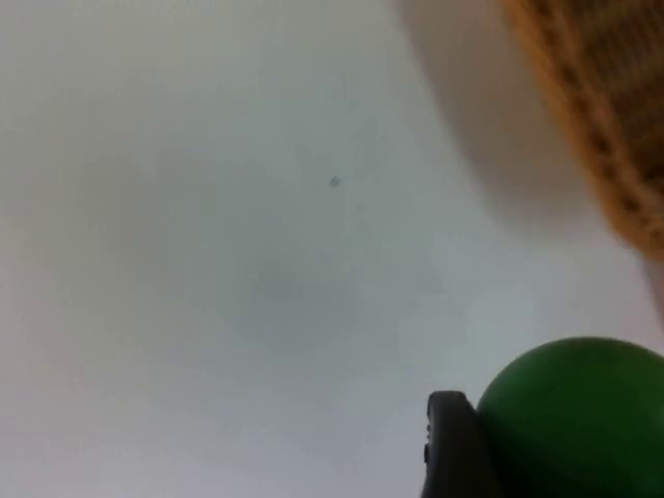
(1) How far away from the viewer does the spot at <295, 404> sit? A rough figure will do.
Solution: 26 centimetres.
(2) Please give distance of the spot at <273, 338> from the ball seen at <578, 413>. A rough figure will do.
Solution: 17 centimetres.
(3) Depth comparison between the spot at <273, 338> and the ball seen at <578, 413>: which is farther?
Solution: The spot at <273, 338>.
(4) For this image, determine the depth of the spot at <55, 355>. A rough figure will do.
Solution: 25 centimetres.
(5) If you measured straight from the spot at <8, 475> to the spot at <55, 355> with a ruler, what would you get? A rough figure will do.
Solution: 5 centimetres.
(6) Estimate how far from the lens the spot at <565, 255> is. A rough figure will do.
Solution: 27 centimetres.
